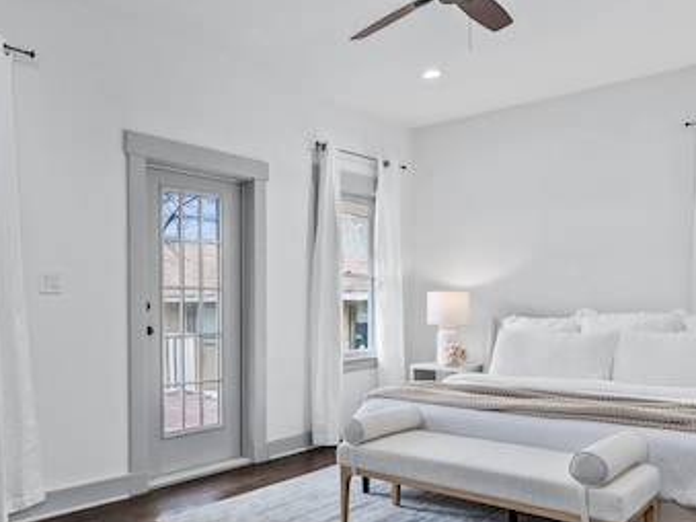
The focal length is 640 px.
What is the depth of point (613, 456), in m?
2.434
